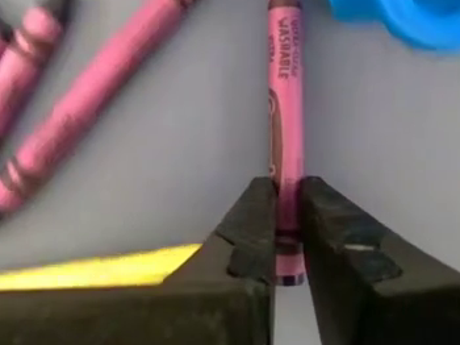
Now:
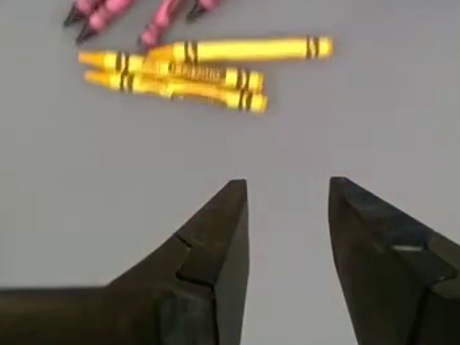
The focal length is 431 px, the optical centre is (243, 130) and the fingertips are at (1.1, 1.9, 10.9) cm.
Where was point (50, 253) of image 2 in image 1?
out of view
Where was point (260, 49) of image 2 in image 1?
[111, 271]
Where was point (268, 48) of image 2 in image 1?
[127, 270]
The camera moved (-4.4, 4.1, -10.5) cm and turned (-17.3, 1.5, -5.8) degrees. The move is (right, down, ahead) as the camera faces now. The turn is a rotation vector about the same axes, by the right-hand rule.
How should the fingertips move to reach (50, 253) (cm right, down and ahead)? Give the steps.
Match in image 1: out of view, so can't triangulate
Estimated depth ≈ 25.1 cm
Right of the camera ≈ -11.4 cm
Down from the camera ≈ 7.2 cm
From the fingertips = (right, down, depth) - fingertips = (-11.4, 7.2, 25.1) - (1.1, 1.9, 10.9) = (-12.5, 5.3, 14.2) cm
Between the fingers? no
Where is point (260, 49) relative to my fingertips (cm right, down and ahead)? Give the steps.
Match in image 1: (111, 271)
Lens distortion: small
Corrected for the turn = (111, 271) rotated by (17.3, -1.5, 5.8) degrees = (98, 123)
Shift in x = 98 - 260 = -162 px
Pixels from centre = 98 - 243 = -145 px
Depth = (focal length × move right - pixels from centre × move ahead) / shift = (431 × (-4.4) - (-145) × (-10.5)) / (-162) = (-1896.4 - 1522.5) / (-162) = -3418.9 / (-162) = 21.1 cm
Right of the camera = (x - centre x) × depth / focal length = (260 - 243) × 21.1 / 431 = 0.8 cm
Down from the camera = (y - centre y) × depth / focal length = (49 - 130) × 21.1 / 431 = -4.0 cm
From the fingertips = (right, down, depth) - fingertips = (0.8, -4.0, 21.1) - (1.1, 1.9, 10.9) = (-0.3, -5.9, 10.2) cm
Between the fingers? no
